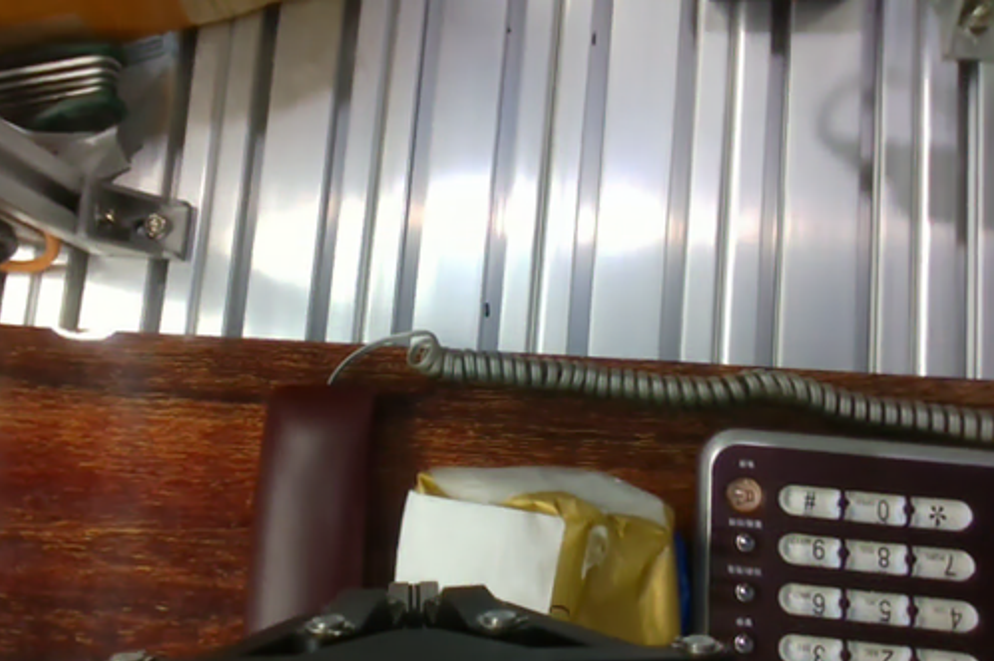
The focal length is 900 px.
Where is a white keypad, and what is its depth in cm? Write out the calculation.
Location: (807, 500)
Edges: (779, 499), (839, 504)
Size in the image = sqrt((839 - 779)**2 + (504 - 499)**2) = 60 px
True size ~ 2.2 cm
Distance = focal length * true size / size in the image = 900 * 2.2 / 60 = 33.0 cm
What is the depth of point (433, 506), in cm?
32.5
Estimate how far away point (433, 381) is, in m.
0.397
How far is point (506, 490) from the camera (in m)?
0.310
